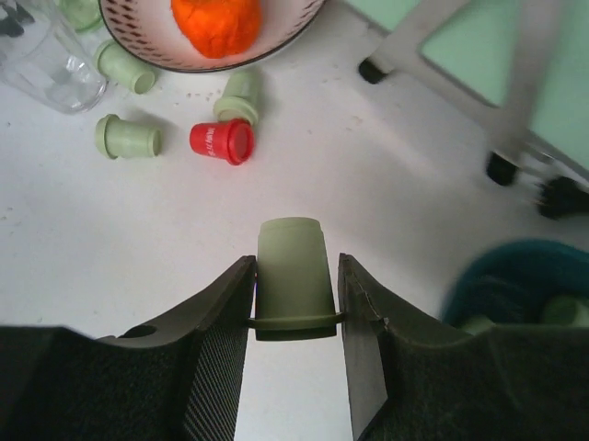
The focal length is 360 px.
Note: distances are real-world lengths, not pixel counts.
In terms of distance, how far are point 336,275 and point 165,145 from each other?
0.18 metres

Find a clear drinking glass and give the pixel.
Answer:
(46,64)

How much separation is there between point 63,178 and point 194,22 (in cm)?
17.1

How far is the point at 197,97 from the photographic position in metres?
0.32

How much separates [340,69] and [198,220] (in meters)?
0.18

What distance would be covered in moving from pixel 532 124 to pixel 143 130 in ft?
0.91

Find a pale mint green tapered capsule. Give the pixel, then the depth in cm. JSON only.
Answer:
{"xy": [293, 285], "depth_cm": 13.1}

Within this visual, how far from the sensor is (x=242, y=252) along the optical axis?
10.95 inches

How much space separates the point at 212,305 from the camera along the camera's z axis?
0.303 feet

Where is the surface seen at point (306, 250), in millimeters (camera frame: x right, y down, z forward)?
(3, 11, 140)

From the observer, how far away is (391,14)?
0.829 ft

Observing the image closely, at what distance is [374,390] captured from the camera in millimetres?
74

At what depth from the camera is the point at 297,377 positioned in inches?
9.94

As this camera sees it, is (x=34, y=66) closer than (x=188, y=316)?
No

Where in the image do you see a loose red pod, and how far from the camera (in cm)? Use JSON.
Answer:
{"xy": [222, 141], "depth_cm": 26.9}

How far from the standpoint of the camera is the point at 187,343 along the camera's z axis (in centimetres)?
6.4

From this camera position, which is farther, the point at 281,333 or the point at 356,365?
the point at 281,333

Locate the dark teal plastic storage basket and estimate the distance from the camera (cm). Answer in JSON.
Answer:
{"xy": [515, 277], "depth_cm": 24.3}

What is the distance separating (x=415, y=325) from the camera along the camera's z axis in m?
0.08

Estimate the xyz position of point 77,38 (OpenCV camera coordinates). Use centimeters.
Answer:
(-17.8, -15.0, 29.0)

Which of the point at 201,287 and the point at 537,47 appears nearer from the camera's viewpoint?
the point at 537,47
